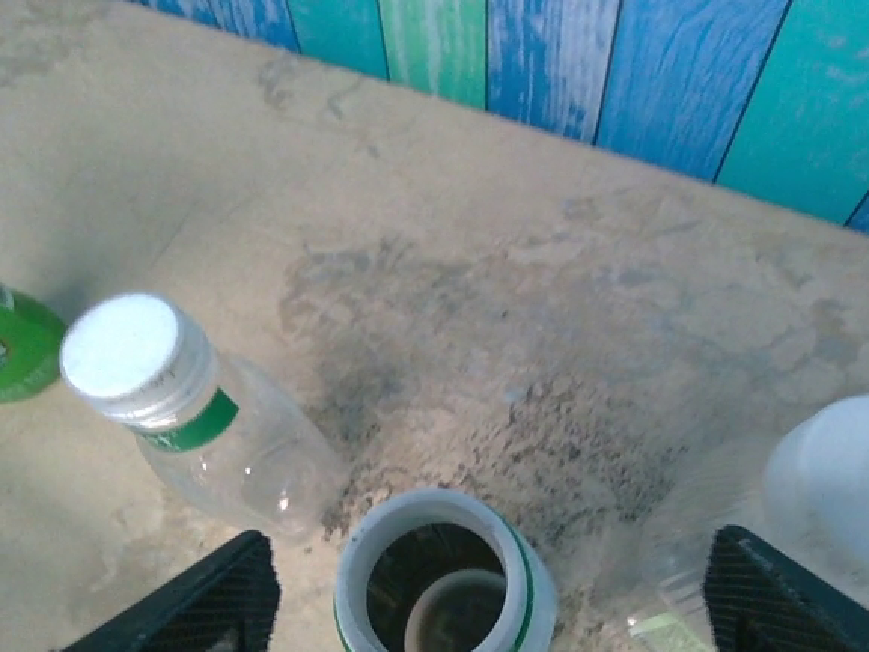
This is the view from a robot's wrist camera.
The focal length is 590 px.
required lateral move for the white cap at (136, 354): Left.
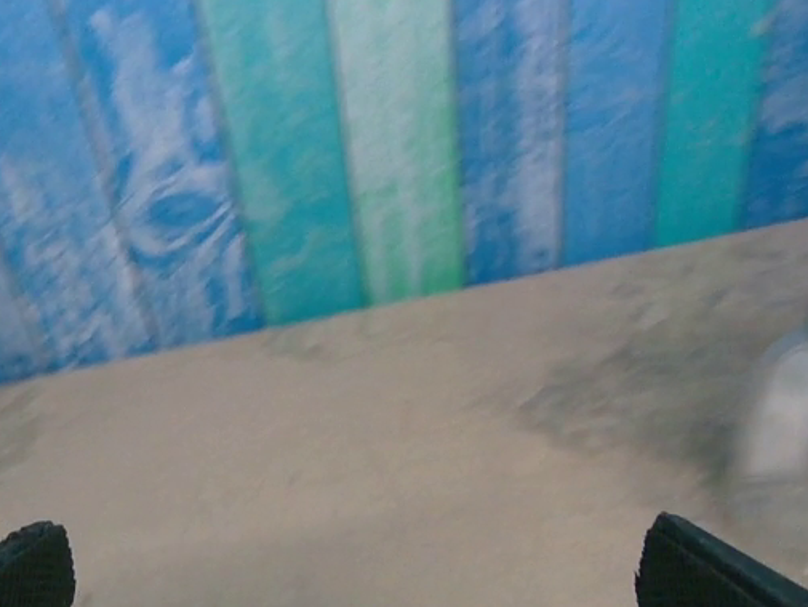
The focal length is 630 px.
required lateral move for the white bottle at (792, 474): Right.
